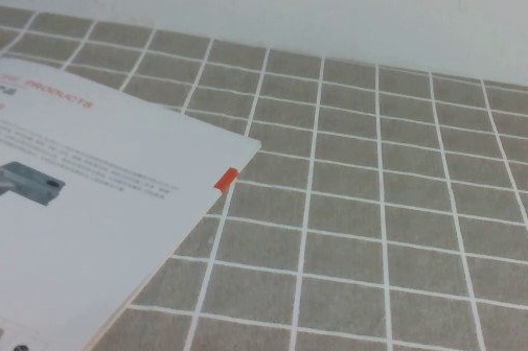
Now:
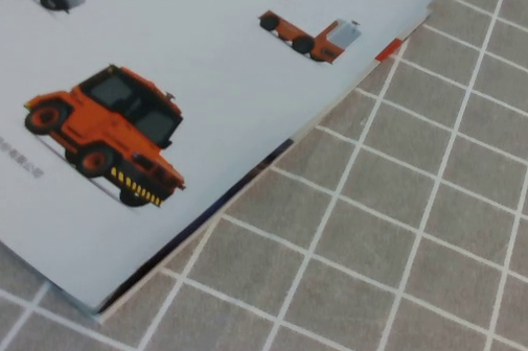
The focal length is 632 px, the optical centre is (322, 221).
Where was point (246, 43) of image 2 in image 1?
[72, 197]
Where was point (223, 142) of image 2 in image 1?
[59, 293]
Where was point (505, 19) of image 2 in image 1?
[325, 131]
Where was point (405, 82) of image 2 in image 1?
[245, 198]
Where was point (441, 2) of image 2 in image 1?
[262, 129]
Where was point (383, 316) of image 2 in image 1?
out of view
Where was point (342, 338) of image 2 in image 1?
out of view
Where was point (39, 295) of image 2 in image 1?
out of view
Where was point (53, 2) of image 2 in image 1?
out of view
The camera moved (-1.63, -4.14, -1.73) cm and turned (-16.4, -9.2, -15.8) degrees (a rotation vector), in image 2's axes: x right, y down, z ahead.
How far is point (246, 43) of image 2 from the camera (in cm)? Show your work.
Match in image 1: (72, 197)
Lens distortion: small
Corrected for the turn = (72, 197) rotated by (16.4, 9.2, 15.8) degrees = (211, -40)
Disparity in y = -40 - 43 = -83 px
Pixels from centre = -40 - 221 = -261 px
Depth = (focal length * move down - pixels from centre * move ahead) / disparity = (632 * (-4.14) - (-261) * (-1.73)) / (-83) = (-2616.48 - 451.53) / (-83) = -3068.01 / (-83) = 37.0 cm
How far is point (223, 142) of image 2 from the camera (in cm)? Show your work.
Match in image 1: (59, 293)
Lens distortion: small
Corrected for the turn = (59, 293) rotated by (16.4, 9.2, 15.8) degrees = (182, 54)
Disparity in y = 54 - 142 = -88 px
Pixels from centre = 54 - 221 = -167 px
Depth = (focal length * move down - pixels from centre * move ahead) / disparity = (632 * (-4.14) - (-167) * (-1.73)) / (-88) = (-2616.48 - 288.91) / (-88) = -2905.39 / (-88) = 33.0 cm
